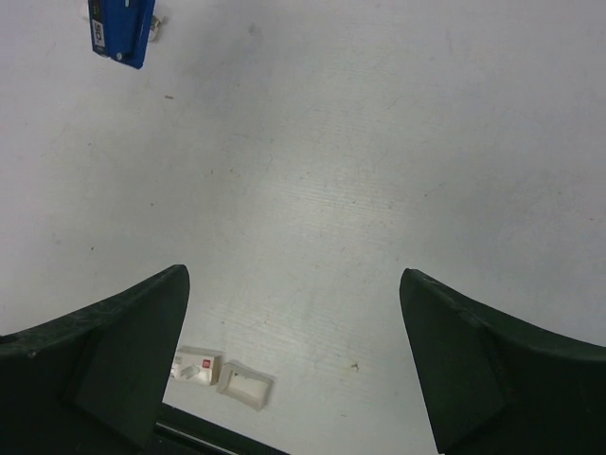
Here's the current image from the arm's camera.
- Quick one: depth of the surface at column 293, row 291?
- 39.3cm.
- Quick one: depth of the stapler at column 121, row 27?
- 31.2cm.
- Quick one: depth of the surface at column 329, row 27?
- 40.9cm.
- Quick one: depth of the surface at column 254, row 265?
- 40.6cm.
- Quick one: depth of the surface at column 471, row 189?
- 36.0cm.
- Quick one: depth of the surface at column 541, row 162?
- 34.7cm.
